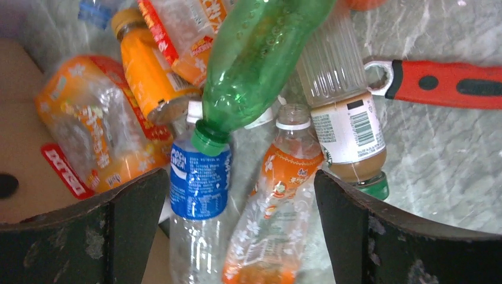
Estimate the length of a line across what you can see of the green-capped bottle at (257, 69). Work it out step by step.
True size ≈ 5.7 cm
Opposite edges: (214, 42), (283, 85)
Size in pixels = √((283 - 214)² + (85 - 42)²) = 81 px
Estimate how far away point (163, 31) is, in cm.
23.4
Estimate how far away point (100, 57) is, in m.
0.269
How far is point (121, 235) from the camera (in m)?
0.097
